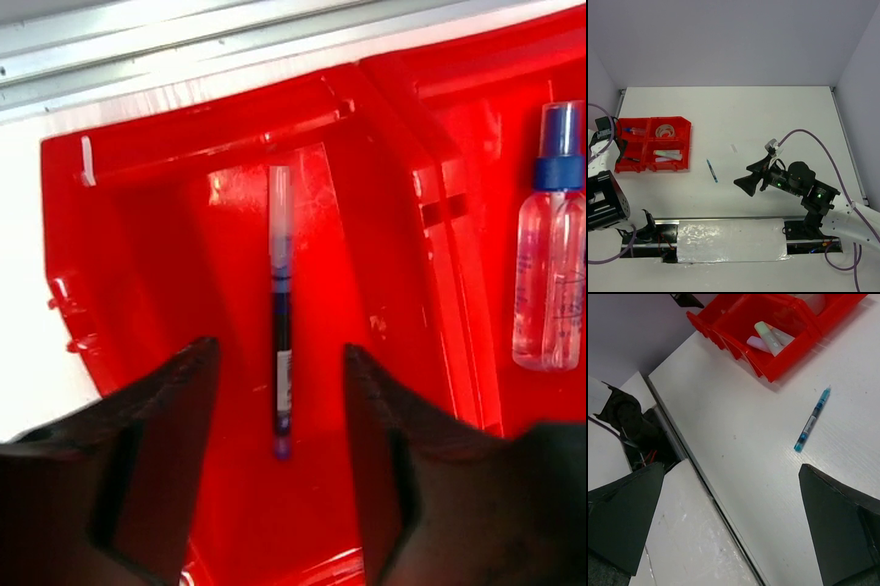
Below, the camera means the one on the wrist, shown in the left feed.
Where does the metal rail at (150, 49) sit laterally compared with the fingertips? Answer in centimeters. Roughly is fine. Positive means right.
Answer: -6
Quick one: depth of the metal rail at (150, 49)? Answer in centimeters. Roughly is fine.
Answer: 20
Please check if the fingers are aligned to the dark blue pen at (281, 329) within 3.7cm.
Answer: No.
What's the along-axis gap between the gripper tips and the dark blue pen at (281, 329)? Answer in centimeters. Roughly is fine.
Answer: 5
